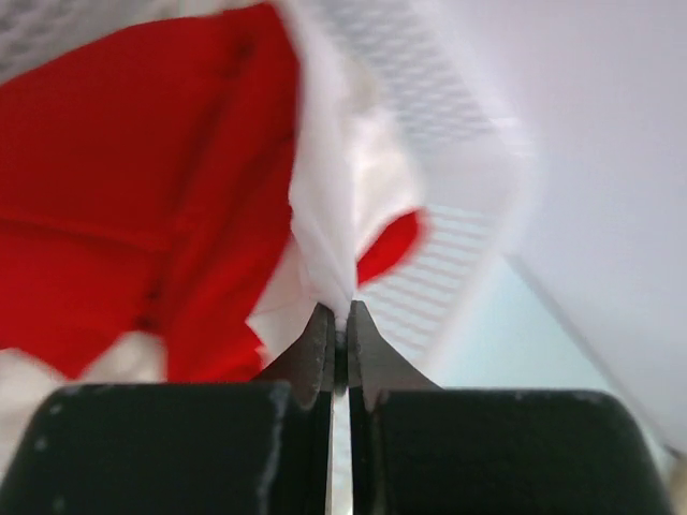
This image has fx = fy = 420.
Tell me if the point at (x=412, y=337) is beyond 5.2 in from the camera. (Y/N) Y.
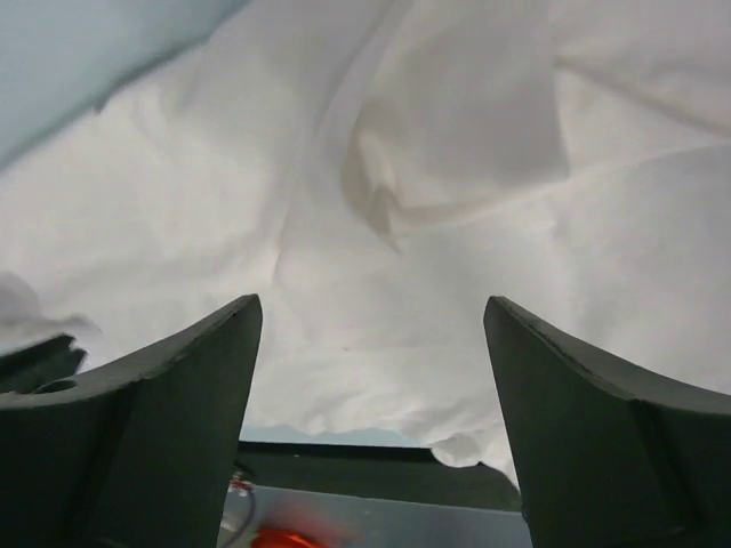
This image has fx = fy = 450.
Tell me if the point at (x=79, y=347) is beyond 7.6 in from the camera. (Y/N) Y.
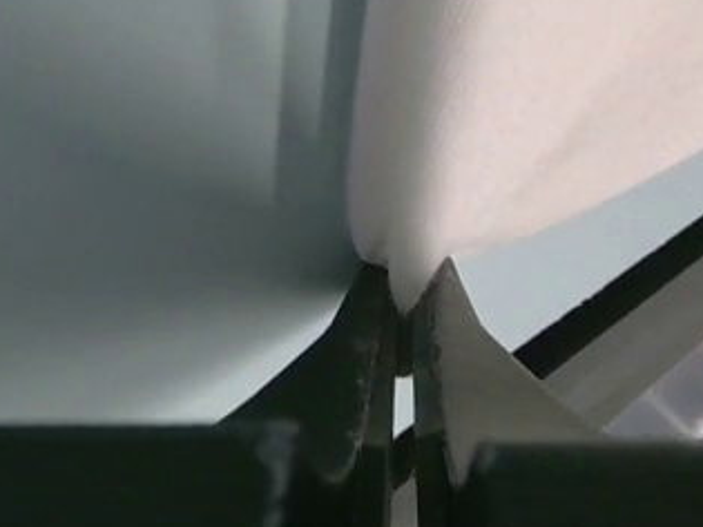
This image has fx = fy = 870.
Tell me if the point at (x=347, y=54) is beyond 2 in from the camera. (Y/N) Y.
